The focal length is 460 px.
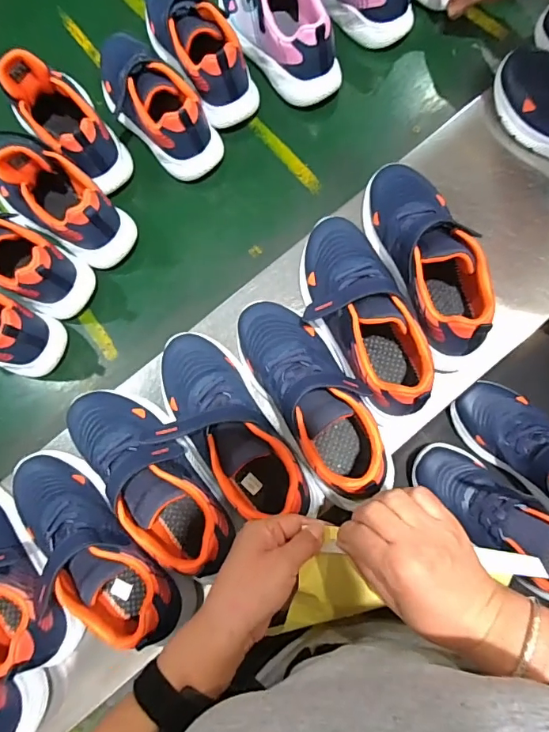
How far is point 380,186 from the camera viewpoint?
0.544 metres

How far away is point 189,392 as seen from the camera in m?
0.496

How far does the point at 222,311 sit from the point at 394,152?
1.192ft

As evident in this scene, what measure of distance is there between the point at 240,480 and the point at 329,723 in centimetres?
28.7

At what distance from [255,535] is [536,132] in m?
0.575

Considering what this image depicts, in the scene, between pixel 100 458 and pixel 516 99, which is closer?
pixel 100 458

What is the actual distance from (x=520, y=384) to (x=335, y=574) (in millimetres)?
460

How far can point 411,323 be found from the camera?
45.4 centimetres

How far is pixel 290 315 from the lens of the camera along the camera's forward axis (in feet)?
1.708

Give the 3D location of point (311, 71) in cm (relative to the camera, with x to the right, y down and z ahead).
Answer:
(4.8, -38.5, 60.2)

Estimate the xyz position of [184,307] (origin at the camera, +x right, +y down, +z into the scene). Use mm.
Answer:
(-121, -78, 622)

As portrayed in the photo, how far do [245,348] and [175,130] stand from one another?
0.945ft

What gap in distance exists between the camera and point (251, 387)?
0.534 meters

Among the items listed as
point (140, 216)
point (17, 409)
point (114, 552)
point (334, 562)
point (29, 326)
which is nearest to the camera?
point (334, 562)

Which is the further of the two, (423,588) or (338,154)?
(338,154)

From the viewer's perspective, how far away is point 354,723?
222 millimetres

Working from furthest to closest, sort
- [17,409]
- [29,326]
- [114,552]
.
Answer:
1. [17,409]
2. [29,326]
3. [114,552]

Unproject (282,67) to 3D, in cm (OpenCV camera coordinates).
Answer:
(1.0, -40.9, 63.1)

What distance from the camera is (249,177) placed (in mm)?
655

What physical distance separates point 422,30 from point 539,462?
0.635 metres

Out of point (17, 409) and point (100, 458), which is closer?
point (100, 458)

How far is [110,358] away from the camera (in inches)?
23.43

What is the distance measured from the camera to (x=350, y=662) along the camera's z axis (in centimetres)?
30.7
